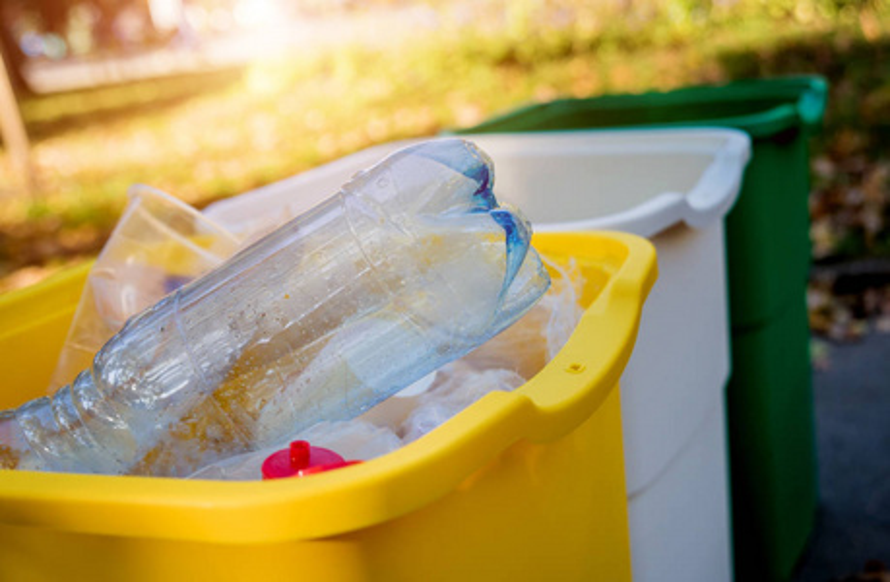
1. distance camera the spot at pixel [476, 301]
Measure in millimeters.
808 millimeters
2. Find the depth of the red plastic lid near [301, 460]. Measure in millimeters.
701 millimeters
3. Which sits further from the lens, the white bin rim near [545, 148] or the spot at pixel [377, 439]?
The white bin rim near [545, 148]
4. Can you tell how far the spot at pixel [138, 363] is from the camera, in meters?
0.790 meters
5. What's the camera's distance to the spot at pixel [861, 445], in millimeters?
1519 millimeters
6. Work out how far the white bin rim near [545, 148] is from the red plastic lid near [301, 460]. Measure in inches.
23.1 inches
